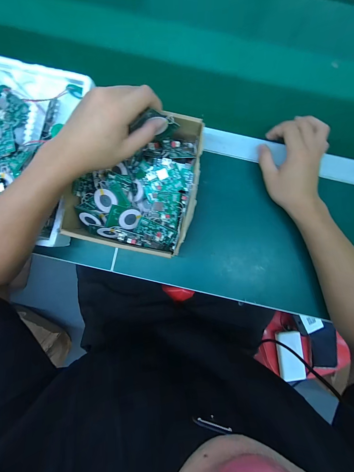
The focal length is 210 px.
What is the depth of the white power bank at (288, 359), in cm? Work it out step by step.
Endpoints: (287, 331), (294, 382)
Physical size ~ 15.6 cm
Size in the image = sqrt((294 - 287)**2 + (382 - 331)**2) = 51 px
Depth = focal length * physical size / size in the image = 210 * 15.6 / 51 = 64.2 cm
